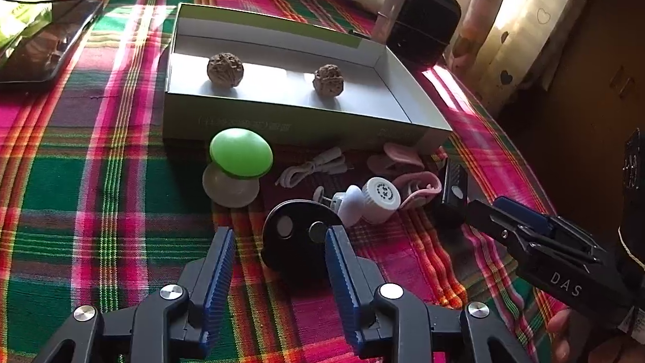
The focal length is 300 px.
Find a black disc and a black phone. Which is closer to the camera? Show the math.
Black disc: at (294, 228), depth ≈ 14.4 cm
Black phone: at (31, 62), depth ≈ 18.0 cm
Compare the depths: 14.4 < 18.0
Closer to the camera: black disc
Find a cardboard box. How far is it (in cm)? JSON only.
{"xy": [383, 106], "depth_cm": 29.1}
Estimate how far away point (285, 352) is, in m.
0.118
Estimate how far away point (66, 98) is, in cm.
17.4
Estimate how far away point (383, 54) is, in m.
0.331
